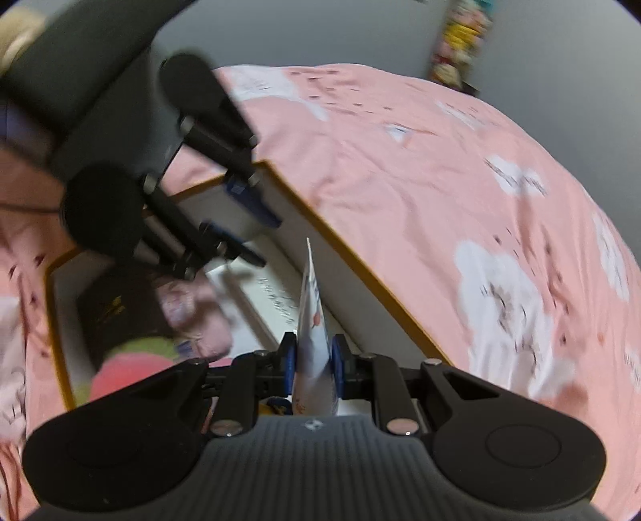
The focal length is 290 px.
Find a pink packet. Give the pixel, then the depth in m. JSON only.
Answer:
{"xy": [188, 308], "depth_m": 0.251}

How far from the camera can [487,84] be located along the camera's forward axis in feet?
4.97

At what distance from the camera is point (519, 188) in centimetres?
52.4

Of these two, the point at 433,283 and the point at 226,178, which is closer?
the point at 226,178

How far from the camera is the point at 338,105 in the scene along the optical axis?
0.56 metres

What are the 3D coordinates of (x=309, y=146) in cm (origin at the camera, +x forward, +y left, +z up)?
(38.5, 0.9, 16.7)

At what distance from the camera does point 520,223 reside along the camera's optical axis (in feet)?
1.54

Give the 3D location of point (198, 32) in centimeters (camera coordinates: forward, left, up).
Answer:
(93.1, 51.1, 103.6)

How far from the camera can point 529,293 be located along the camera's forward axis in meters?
0.32

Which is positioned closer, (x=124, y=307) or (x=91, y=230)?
(x=91, y=230)

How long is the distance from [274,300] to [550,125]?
201.8 centimetres

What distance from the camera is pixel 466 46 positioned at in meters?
1.36

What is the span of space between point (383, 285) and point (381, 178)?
275 millimetres

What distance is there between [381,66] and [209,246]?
75.62 inches

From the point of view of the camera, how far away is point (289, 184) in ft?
0.74

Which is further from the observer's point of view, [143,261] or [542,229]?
[542,229]

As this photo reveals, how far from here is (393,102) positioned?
2.051ft

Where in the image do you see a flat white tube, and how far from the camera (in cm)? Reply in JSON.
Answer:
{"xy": [312, 320], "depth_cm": 12.6}

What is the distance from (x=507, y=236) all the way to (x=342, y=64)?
1.938ft
